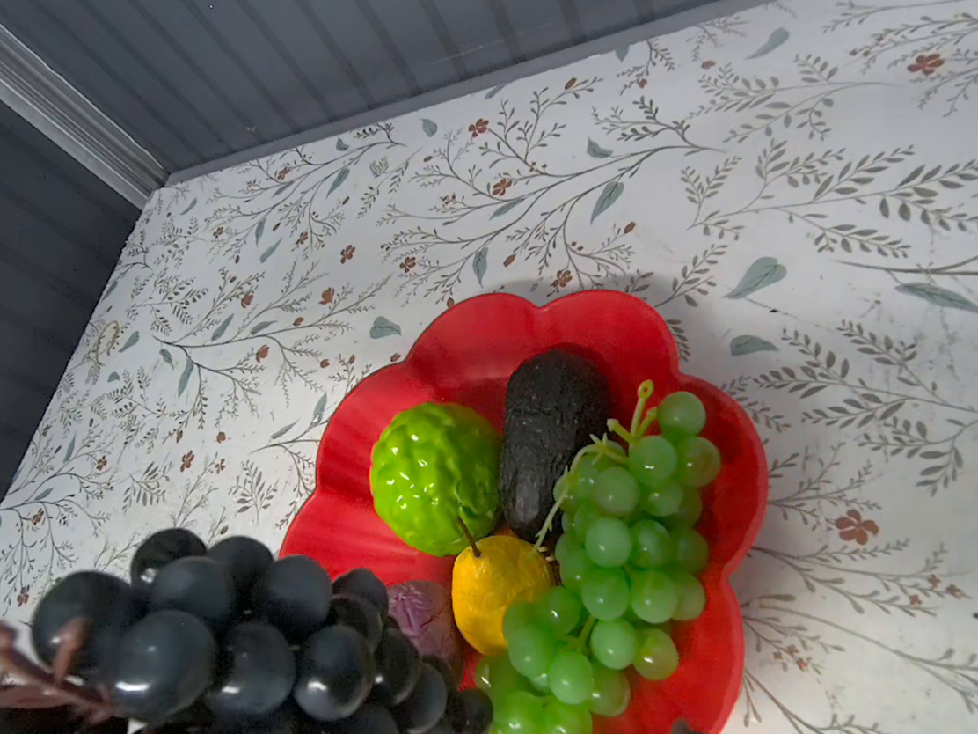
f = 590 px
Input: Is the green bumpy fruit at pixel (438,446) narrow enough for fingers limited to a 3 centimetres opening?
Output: No.
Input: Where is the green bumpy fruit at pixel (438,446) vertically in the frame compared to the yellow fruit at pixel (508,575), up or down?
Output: up
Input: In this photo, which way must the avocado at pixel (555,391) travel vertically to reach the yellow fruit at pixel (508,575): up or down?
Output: down
